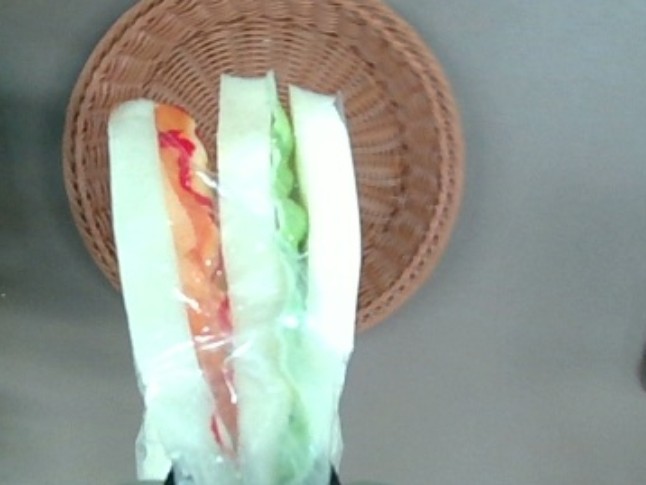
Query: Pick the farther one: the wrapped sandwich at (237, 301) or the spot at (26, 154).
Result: The spot at (26, 154).
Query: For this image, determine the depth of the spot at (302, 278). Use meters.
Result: 0.134 m.
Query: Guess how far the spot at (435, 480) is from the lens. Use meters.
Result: 0.657 m.
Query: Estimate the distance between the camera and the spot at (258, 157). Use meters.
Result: 0.143 m.
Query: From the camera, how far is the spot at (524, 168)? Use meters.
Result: 0.564 m.
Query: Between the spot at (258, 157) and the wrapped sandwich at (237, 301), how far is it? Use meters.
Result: 0.032 m.
